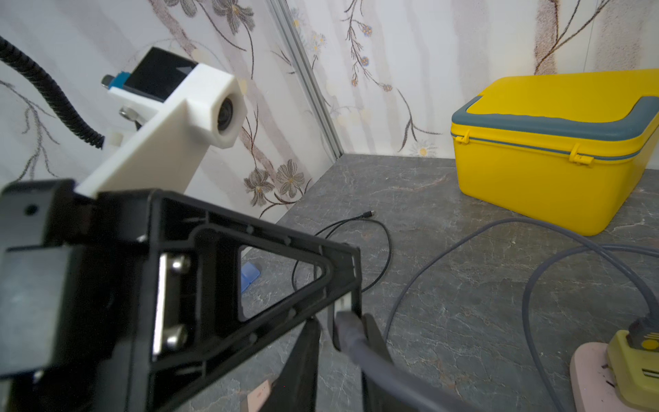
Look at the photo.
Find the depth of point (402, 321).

That's 337 mm.

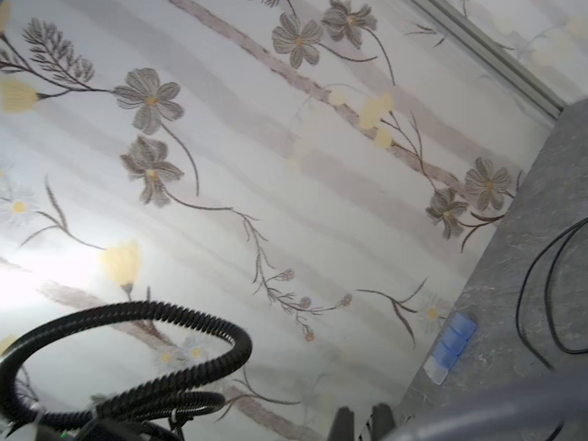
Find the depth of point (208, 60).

That's 692 mm.

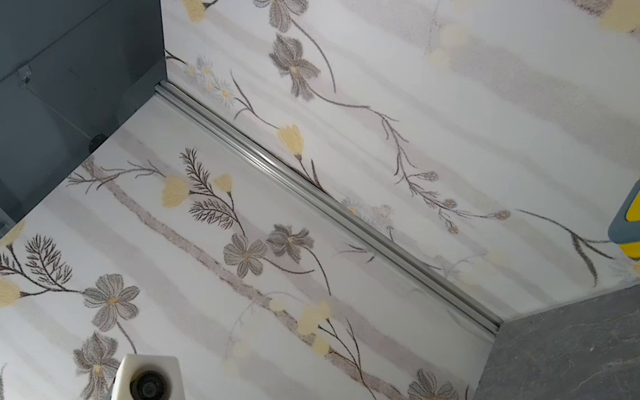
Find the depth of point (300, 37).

That's 664 mm.

